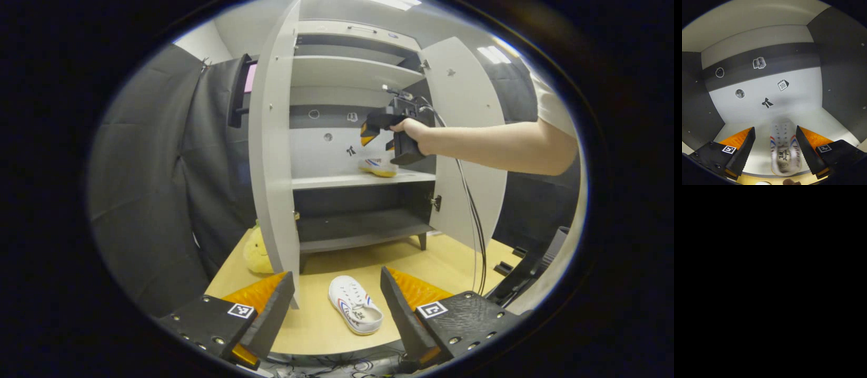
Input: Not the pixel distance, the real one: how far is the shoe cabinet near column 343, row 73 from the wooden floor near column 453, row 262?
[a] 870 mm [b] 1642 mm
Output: [a] 870 mm
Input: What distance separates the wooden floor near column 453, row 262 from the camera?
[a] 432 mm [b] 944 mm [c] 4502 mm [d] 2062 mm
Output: [a] 432 mm
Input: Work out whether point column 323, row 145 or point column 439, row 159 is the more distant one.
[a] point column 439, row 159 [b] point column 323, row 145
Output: [b] point column 323, row 145
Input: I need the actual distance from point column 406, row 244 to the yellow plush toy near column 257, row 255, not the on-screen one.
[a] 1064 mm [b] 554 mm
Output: [b] 554 mm
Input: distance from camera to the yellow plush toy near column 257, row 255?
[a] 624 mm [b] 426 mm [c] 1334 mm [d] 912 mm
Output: [b] 426 mm
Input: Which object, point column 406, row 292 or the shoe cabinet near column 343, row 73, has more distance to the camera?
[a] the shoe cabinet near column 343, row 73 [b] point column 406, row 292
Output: [a] the shoe cabinet near column 343, row 73
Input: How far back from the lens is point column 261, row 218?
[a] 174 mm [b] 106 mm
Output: [a] 174 mm
